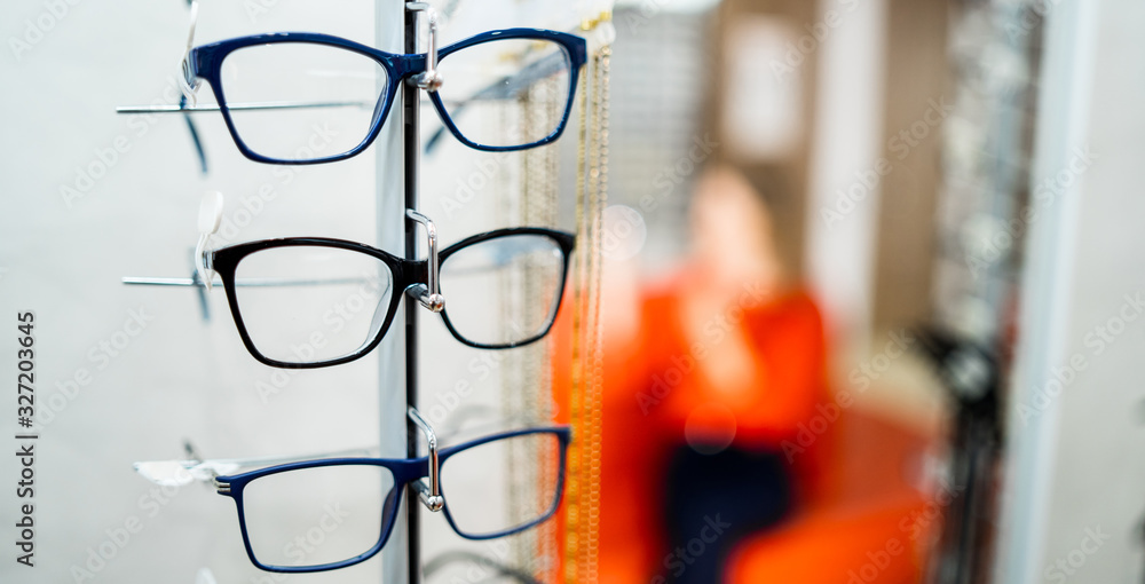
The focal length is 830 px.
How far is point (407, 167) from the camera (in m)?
0.28
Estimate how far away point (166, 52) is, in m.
0.32
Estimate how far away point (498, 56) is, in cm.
32.7
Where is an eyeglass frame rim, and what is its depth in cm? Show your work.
Pixel: (394, 72)
Endpoints: (188, 76), (579, 72)
Size in pixels = √((579 - 188)² + (76 - 72)²) = 391 px
Real size ≈ 11.8 cm
Depth = focal length · real size / size in pixels = 830 · 11.8 / 391 = 25.0 cm
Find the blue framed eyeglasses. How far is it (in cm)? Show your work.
Pixel: (369, 79)
Endpoints: (183, 107), (575, 83)
Size in pixels = √((575 - 183)² + (107 - 83)²) = 393 px
Real size ≈ 15.0 cm
Depth = focal length · real size / size in pixels = 830 · 15.0 / 393 = 31.7 cm
